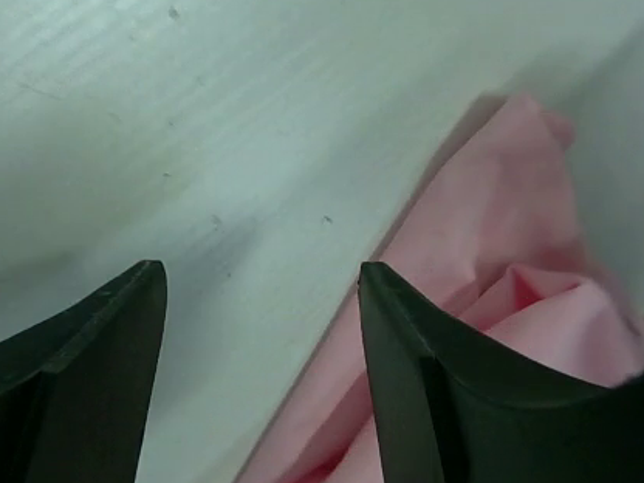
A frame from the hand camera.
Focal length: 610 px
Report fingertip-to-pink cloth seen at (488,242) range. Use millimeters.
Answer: around 104mm
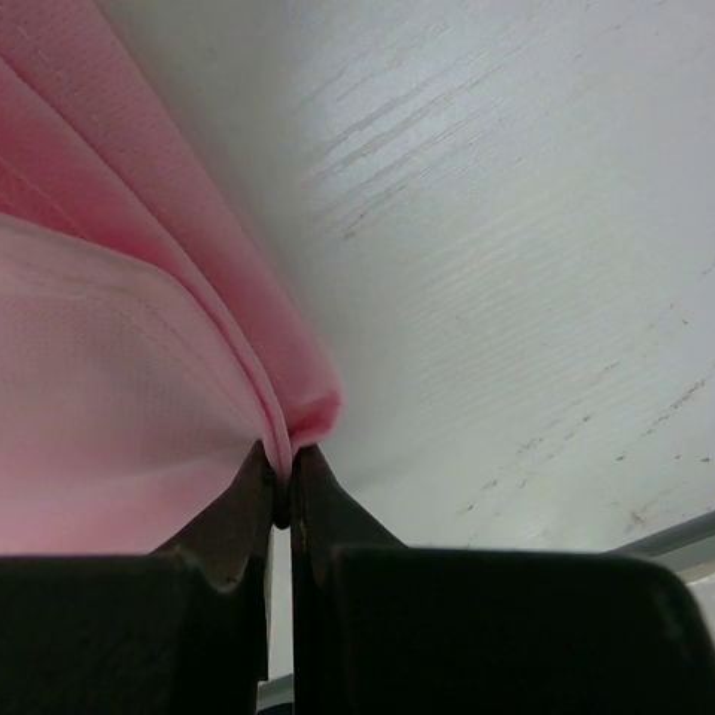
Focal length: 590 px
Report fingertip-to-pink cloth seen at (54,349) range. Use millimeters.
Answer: around 58mm
